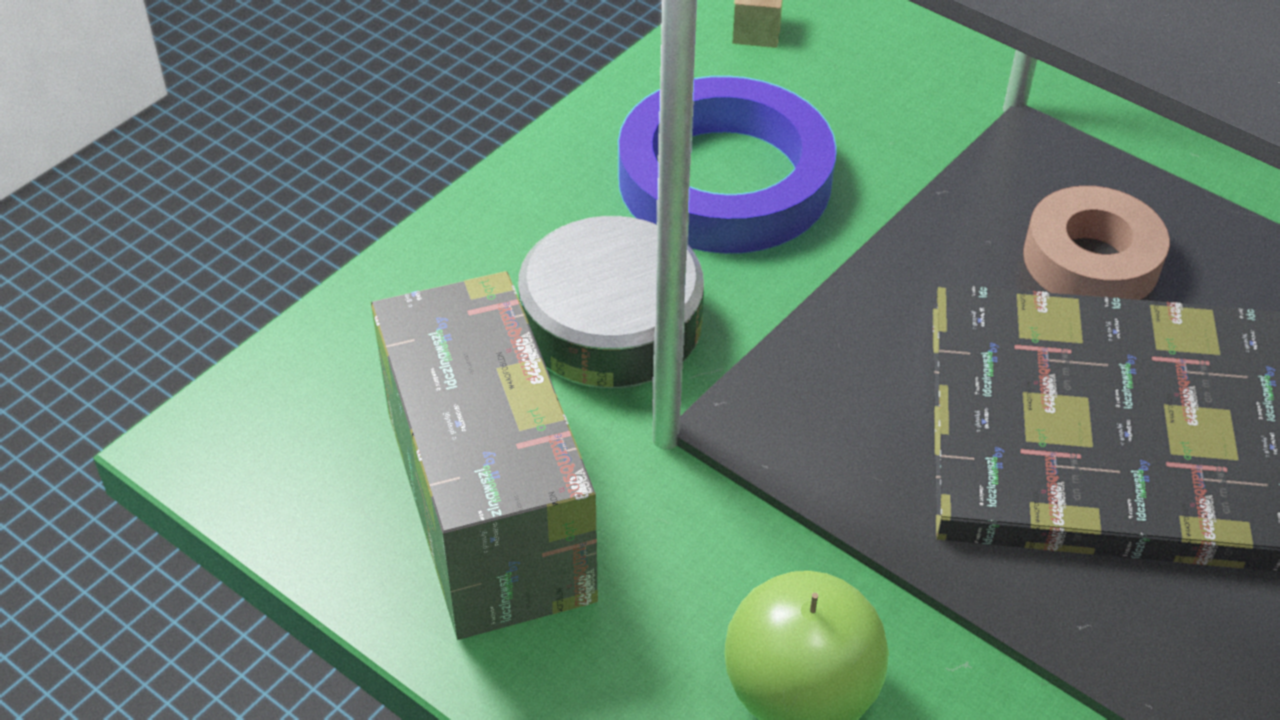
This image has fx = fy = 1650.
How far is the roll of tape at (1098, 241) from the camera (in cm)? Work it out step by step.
Physical size ≈ 6.6 cm
Edge pixels: (1027, 235), (1167, 247)
Size in pixels = sqrt((1167 - 1027)^2 + (247 - 235)^2) = 141 px
Distance = focal length * physical size / size in pixels = 1650 * 6.6 / 141 = 77.2 cm
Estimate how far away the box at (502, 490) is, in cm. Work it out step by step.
Physical size ≈ 14.3 cm
Edge pixels: (441, 286), (541, 616)
Size in pixels = sqrt((541 - 441)^2 + (616 - 286)^2) = 345 px
Distance = focal length * physical size / size in pixels = 1650 * 14.3 / 345 = 68.4 cm
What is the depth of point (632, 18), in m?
2.281
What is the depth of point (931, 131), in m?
0.876
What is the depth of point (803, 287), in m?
0.796
